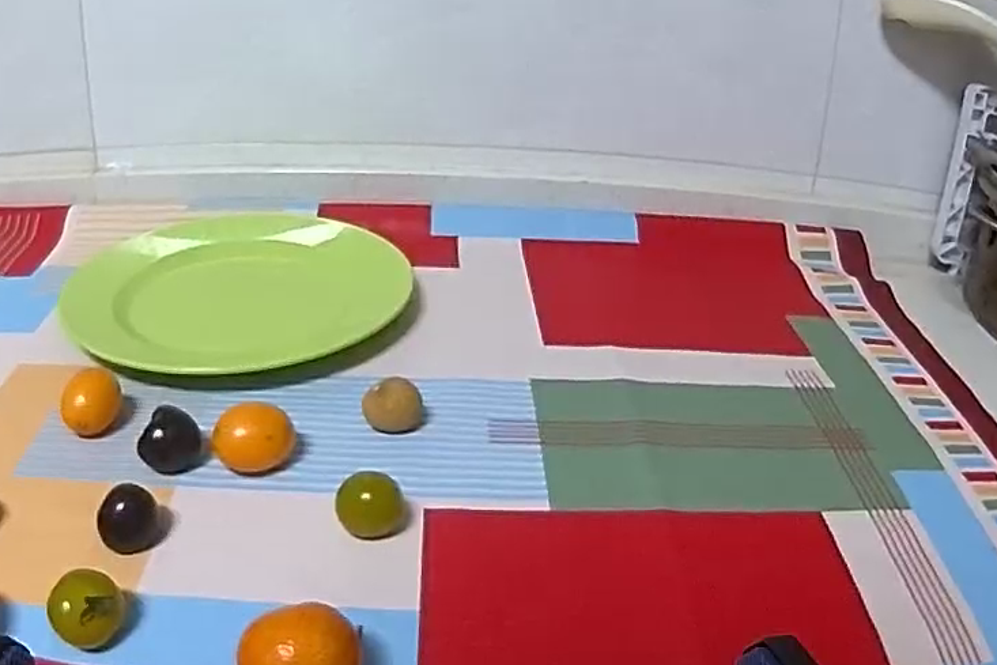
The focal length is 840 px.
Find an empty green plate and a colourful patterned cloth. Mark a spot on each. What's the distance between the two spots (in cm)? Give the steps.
Empty green plate: pixel (238, 299), depth ≈ 51.6 cm
Colourful patterned cloth: pixel (660, 286), depth ≈ 54.6 cm
Offset in the image plane ≈ 27.9 cm
Depth offset = 54.6 - 51.6 = 3.0 cm
Straight-line distance = √(offset in the image plane² + depth offset²) = √(27.9² + 3.0²) = 28.1 cm
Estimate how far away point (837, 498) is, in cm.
36.1
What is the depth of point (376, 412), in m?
0.40
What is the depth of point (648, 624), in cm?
30.1
